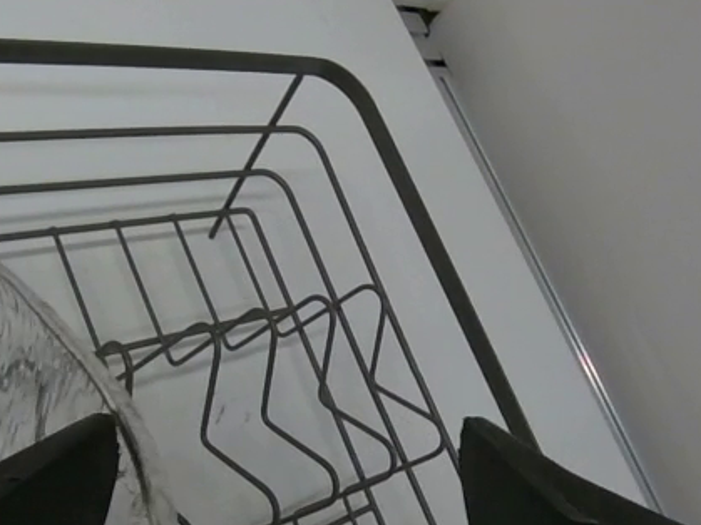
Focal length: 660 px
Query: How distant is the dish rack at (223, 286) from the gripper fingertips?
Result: 213 mm away.
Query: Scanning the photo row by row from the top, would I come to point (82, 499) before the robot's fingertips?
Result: No.
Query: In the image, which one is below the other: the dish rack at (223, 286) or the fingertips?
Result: In the image, the fingertips are below the dish rack at (223, 286).
